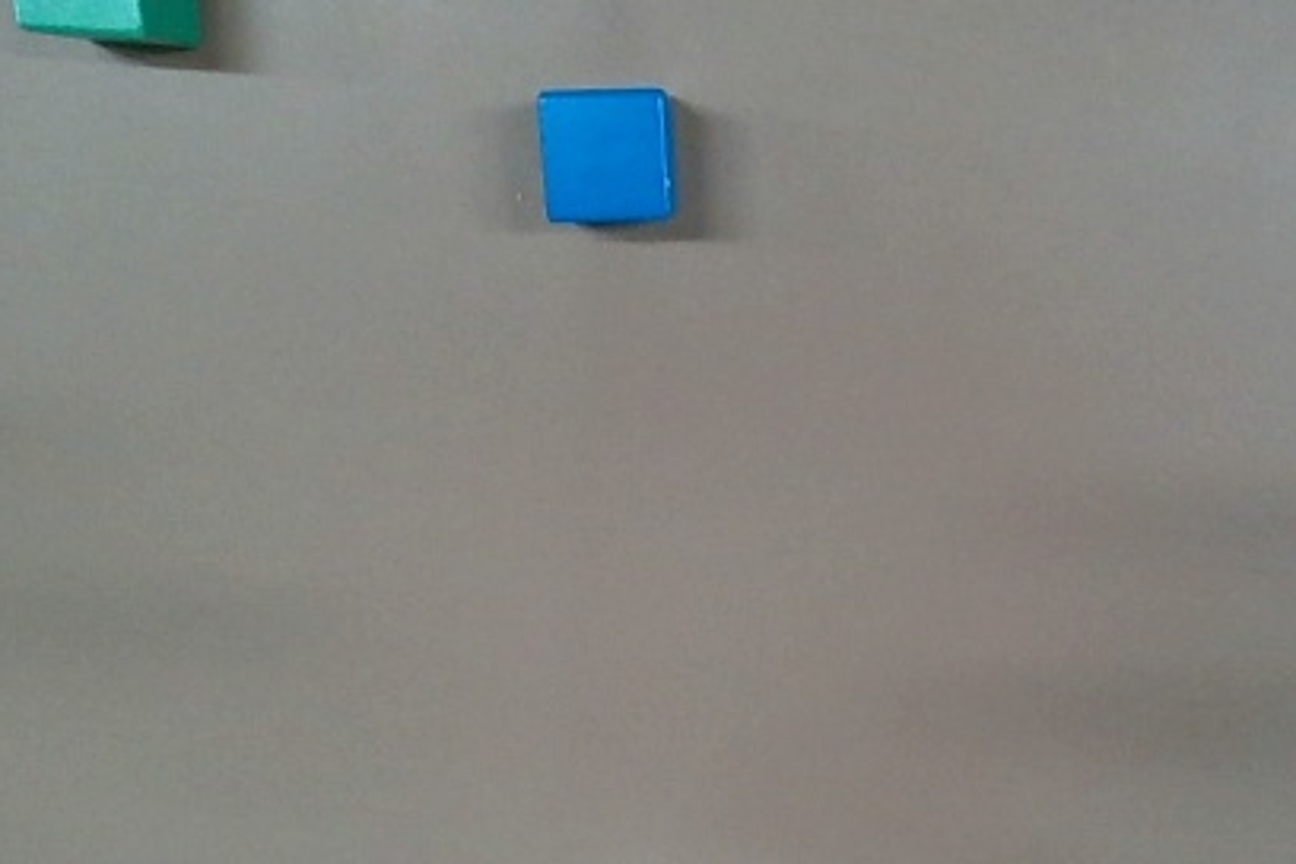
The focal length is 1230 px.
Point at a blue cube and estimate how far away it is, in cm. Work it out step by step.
Pixel: (605, 138)
Edges: (606, 90), (606, 223)
Size in pixels = 223 - 90 = 133 px
Actual size ~ 5.0 cm
Distance = focal length * actual size / size in pixels = 1230 * 5.0 / 133 = 46.2 cm
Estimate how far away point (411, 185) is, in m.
0.533
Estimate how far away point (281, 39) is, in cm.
51.3
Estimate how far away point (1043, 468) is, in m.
0.574
